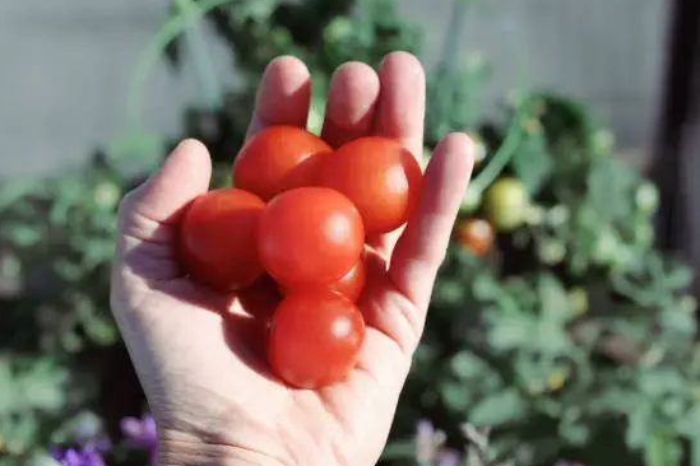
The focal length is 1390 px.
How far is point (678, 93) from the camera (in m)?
0.761
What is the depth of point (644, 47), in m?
0.825
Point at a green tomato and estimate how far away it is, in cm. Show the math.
Position in the image: (506, 204)
Opposite edges: (503, 229), (509, 177)
Size in pixels = sqrt((509 - 503)^2 + (229 - 177)^2) = 52 px
Actual size: about 2.3 cm
Depth = focal length * actual size / size in pixels = 1390 * 2.3 / 52 = 61.5 cm
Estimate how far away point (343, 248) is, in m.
0.450
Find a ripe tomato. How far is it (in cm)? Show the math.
Position in the image: (310, 237)
Opposite edges: (260, 256), (360, 217)
Size in pixels = sqrt((360 - 260)^2 + (256 - 217)^2) = 107 px
Actual size: about 3.5 cm
Depth = focal length * actual size / size in pixels = 1390 * 3.5 / 107 = 45.5 cm
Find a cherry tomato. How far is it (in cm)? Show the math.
Position in the image: (222, 240)
Opposite edges: (218, 289), (225, 189)
Size in pixels = sqrt((225 - 218)^2 + (289 - 189)^2) = 100 px
Actual size: about 3.3 cm
Depth = focal length * actual size / size in pixels = 1390 * 3.3 / 100 = 45.9 cm
